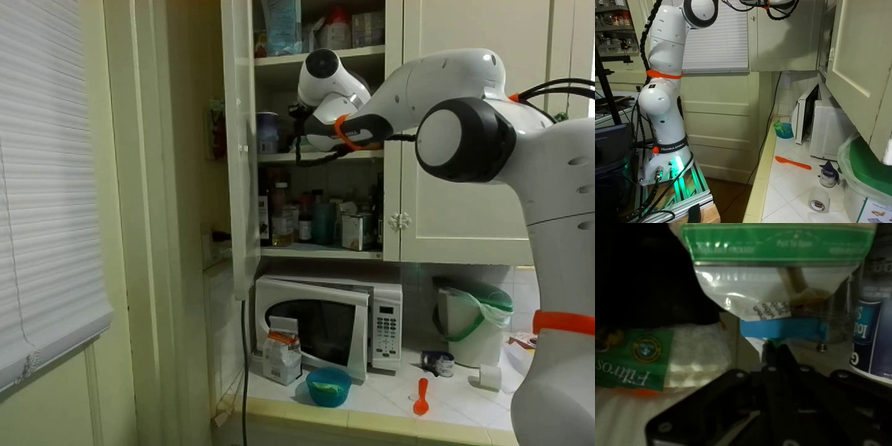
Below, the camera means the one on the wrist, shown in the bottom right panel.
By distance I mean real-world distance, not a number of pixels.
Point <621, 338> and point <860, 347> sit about 20.6 centimetres from each other.
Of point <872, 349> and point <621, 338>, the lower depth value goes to point <621, 338>.
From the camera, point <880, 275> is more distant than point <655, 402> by 4.7 centimetres.
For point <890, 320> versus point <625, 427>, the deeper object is point <890, 320>.
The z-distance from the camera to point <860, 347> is 22.2 centimetres.
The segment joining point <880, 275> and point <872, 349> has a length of 6.5 centimetres.
